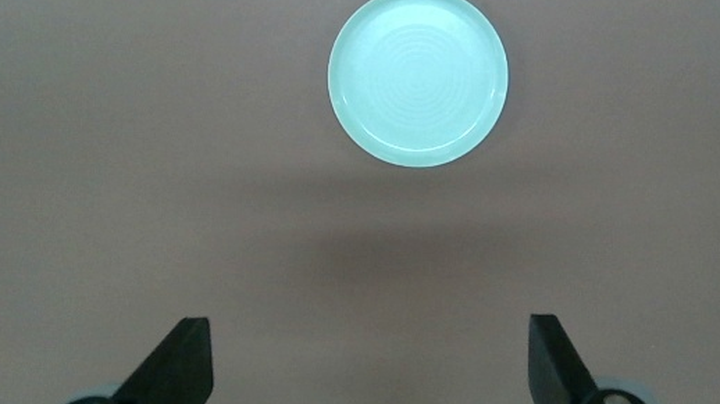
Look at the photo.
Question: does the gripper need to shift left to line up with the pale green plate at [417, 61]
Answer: No

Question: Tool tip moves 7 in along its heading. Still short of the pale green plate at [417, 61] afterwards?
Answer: Yes

